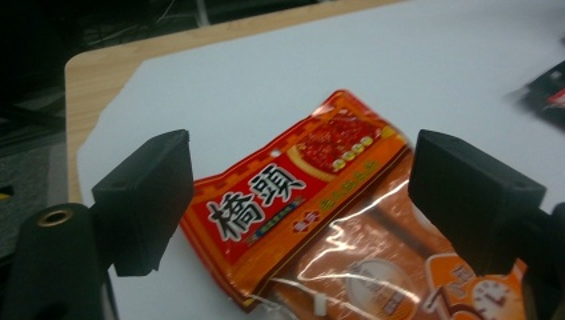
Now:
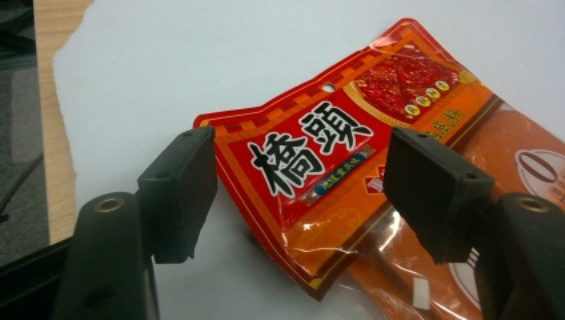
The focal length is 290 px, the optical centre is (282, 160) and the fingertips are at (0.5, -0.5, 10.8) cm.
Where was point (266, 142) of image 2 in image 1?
[223, 200]
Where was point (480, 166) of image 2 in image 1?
[384, 204]
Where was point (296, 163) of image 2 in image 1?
[243, 214]
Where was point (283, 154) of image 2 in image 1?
[234, 208]
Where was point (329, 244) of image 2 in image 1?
[259, 273]
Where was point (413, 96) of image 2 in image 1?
[341, 152]
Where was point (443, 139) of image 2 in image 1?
[357, 185]
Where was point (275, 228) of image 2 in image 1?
[222, 264]
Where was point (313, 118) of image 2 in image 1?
[260, 178]
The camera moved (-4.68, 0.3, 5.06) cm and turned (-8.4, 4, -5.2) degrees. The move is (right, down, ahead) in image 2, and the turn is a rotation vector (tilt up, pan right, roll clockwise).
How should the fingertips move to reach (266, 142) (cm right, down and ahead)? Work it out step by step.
Match in image 1: (223, 200)
Lens distortion: small
With the camera's turn undone = (223, 200) rotated by (8.4, -4, 5.2) degrees = (201, 151)
Disparity in x = 201 - 266 = -65 px
Pixels from centre = 201 - 282 = -81 px
Depth = (focal length * move right - pixels from centre * move ahead) / disparity = (290 * (-4.68) - (-81) * 5.06) / (-65) = (-1357.2 - (-409.86)) / (-65) = -947.34 / (-65) = 14.6 cm
Right of the camera = (x - centre x) * depth / focal length = (266 - 282) * 14.6 / 290 = -0.8 cm
Down from the camera = (y - centre y) * depth / focal length = (142 - 160) * 14.6 / 290 = -0.9 cm
From the fingertips = (right, down, depth) - fingertips = (-0.8, -0.9, 14.6) - (0.5, -0.5, 10.8) = (-1.3, -0.4, 3.8) cm
Between the fingers? no
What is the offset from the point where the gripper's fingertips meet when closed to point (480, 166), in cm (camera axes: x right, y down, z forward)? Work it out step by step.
Match in image 1: (384, 204)
Lens distortion: small
With the camera's turn undone = (384, 204) rotated by (8.4, -4, 5.2) degrees = (358, 169)
Disparity in x = 358 - 480 = -122 px
Pixels from centre = 358 - 282 = 76 px
Depth = (focal length * move right - pixels from centre * move ahead) / disparity = (290 * (-4.68) - 76 * 5.06) / (-122) = (-1357.2 - 384.56) / (-122) = -1741.76 / (-122) = 14.3 cm
Right of the camera = (x - centre x) * depth / focal length = (480 - 282) * 14.3 / 290 = 9.8 cm
Down from the camera = (y - centre y) * depth / focal length = (166 - 160) * 14.3 / 290 = 0.3 cm
From the fingertips = (right, down, depth) - fingertips = (9.8, 0.3, 14.3) - (0.5, -0.5, 10.8) = (9.3, 0.8, 3.5) cm
Between the fingers? no
